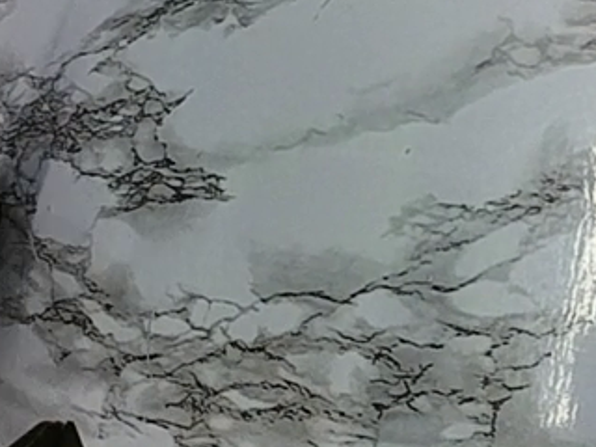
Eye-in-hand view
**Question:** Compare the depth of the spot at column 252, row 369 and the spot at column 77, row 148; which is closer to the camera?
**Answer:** the spot at column 252, row 369

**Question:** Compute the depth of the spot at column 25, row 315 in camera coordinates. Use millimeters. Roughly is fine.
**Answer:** about 309mm

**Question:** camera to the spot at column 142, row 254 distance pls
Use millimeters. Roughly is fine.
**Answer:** about 283mm

